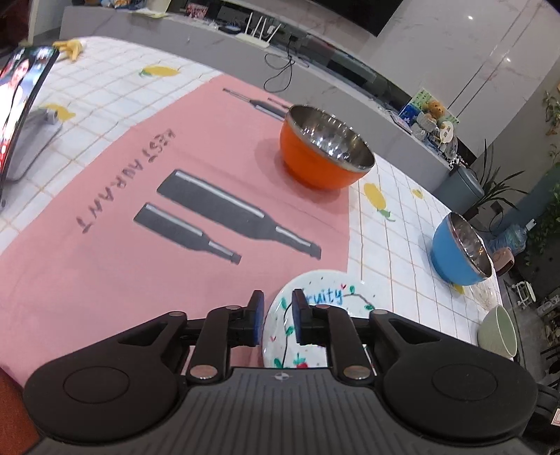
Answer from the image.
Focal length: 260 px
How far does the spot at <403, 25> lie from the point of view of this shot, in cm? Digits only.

109.5

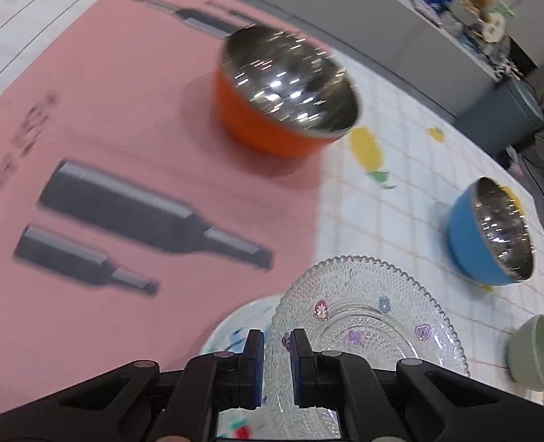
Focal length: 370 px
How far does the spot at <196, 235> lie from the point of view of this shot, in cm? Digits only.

26.2

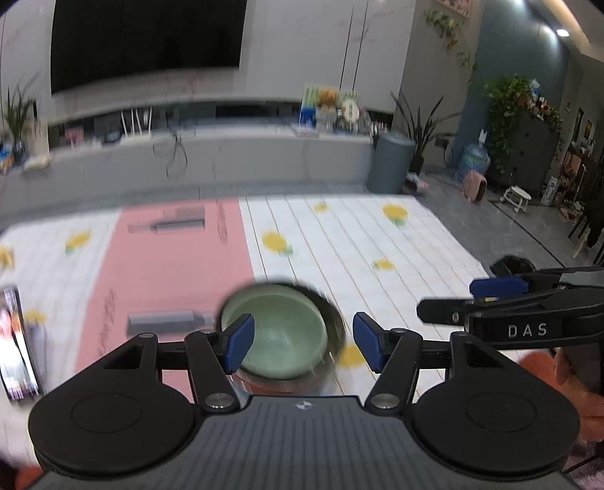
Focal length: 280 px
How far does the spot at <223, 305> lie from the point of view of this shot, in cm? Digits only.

27.2

